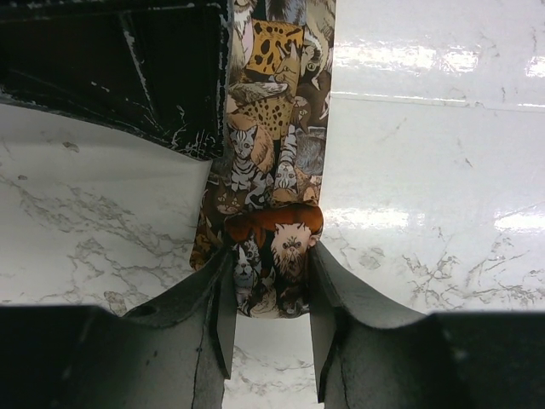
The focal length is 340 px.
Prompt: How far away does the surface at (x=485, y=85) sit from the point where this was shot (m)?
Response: around 0.157 m

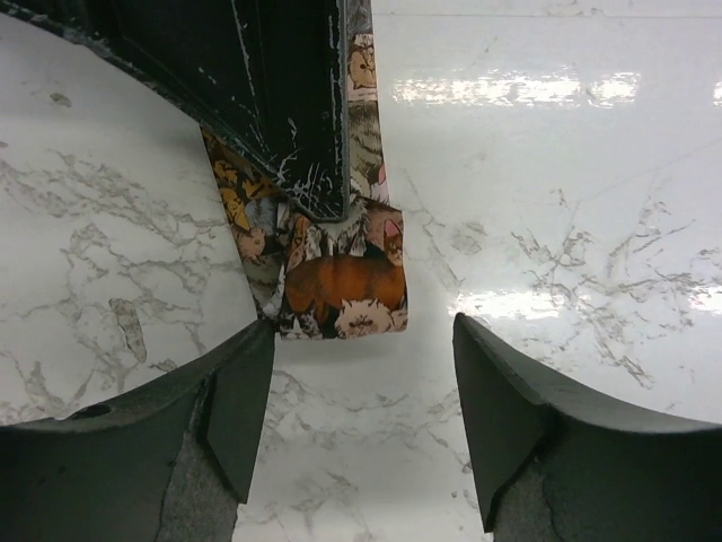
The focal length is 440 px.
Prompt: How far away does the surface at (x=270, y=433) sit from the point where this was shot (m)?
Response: around 0.180 m

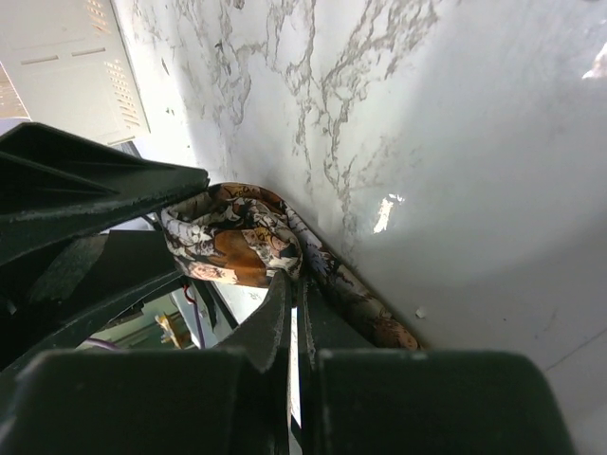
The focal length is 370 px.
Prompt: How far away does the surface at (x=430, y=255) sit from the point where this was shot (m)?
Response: around 0.089 m

